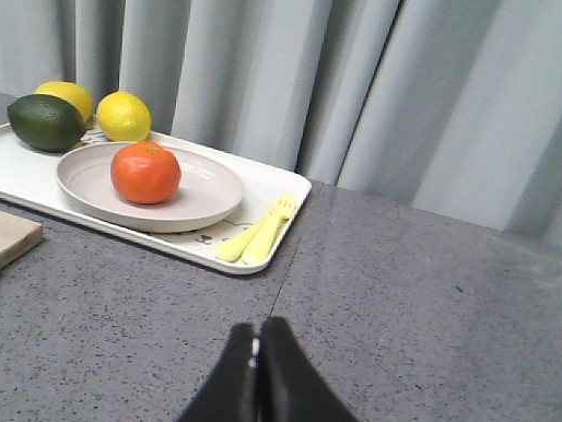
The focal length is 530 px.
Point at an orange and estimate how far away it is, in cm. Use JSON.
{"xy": [145, 172], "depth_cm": 54.4}
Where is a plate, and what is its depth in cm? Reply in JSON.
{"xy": [209, 194], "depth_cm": 63.7}
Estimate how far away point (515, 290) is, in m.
0.55
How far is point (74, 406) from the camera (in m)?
0.32
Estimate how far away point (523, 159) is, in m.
0.64
